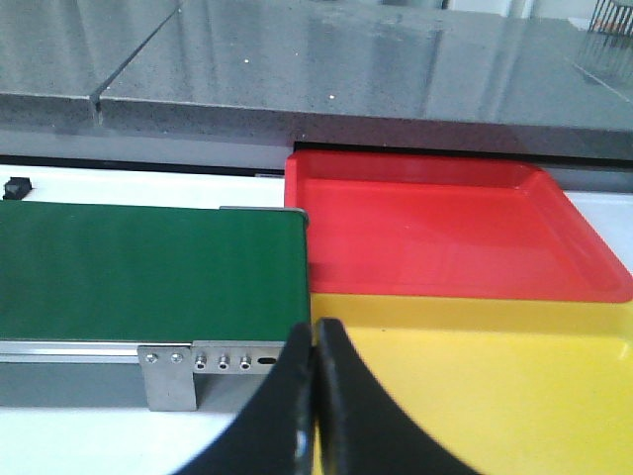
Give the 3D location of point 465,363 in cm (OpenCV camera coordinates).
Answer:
(12.3, 11.2, 39.7)

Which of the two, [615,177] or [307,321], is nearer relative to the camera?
[307,321]

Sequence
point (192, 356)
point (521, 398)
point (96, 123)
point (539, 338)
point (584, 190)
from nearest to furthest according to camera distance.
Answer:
point (192, 356) → point (521, 398) → point (539, 338) → point (96, 123) → point (584, 190)

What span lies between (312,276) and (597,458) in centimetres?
26.1

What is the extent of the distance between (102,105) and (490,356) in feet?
1.557

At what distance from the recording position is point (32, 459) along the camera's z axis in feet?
1.037

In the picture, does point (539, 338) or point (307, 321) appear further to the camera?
point (539, 338)

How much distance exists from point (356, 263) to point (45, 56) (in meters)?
0.488

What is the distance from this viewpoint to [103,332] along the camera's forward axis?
314 millimetres

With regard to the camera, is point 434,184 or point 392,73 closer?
point 434,184

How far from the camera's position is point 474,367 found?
39.5 centimetres

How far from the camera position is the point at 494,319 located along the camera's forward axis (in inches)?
16.58

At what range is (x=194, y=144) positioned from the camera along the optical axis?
59.2 cm

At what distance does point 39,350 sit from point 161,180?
313mm

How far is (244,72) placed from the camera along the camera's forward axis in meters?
0.647

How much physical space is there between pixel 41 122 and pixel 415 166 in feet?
1.446

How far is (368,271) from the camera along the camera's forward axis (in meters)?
0.479

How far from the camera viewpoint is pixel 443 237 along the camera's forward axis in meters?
0.537

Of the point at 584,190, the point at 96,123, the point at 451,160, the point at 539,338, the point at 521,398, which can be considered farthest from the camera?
the point at 584,190

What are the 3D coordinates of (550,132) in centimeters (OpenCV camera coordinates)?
(27.8, -11.0, 57.6)

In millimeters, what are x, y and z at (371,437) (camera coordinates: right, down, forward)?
(8, 29, 68)

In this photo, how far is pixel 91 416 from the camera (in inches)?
13.50

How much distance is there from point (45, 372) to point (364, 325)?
251 mm
